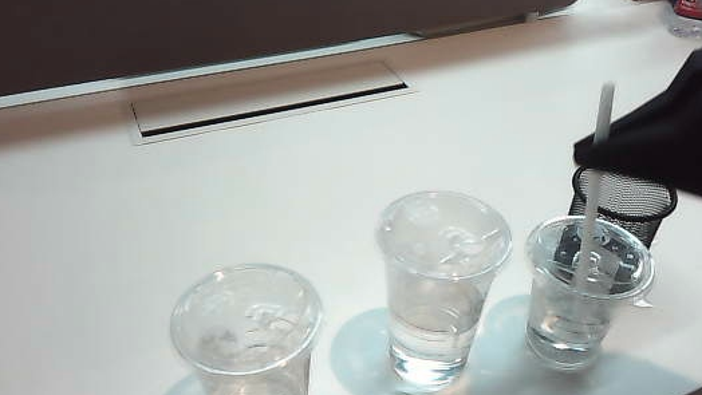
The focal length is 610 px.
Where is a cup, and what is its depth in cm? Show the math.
Location: (244, 324)
Endpoints: (202, 387), (319, 322)
Apparent size = sqrt((319 - 202)**2 + (387 - 322)**2) = 134 px
True size ~ 8.3 cm
Distance from the camera = focal length * true size / apparent size = 610 * 8.3 / 134 = 37.8 cm
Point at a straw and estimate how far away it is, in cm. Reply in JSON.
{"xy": [604, 113], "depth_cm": 36.7}
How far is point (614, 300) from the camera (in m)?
0.459
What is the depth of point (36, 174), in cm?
70.3
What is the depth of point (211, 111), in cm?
82.2
